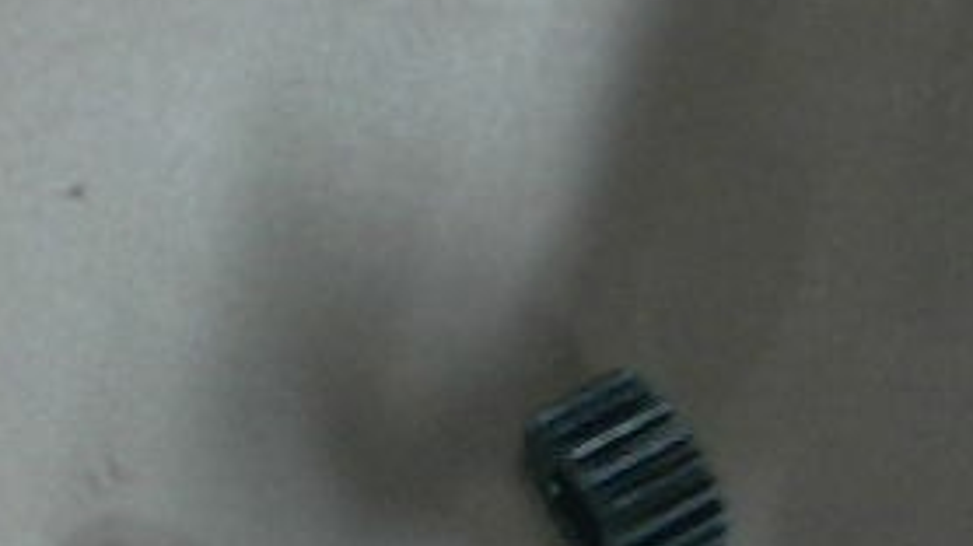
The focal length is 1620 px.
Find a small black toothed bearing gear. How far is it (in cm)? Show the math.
Position in the image: (621, 474)
Edges: (556, 524), (693, 446)
Span in the image = sqrt((693 - 556)^2 + (524 - 446)^2) = 158 px
True span ≈ 1.8 cm
Distance = focal length * true span / span in the image = 1620 * 1.8 / 158 = 18.5 cm
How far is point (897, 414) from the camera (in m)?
0.175
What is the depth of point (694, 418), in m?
0.177
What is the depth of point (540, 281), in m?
0.174
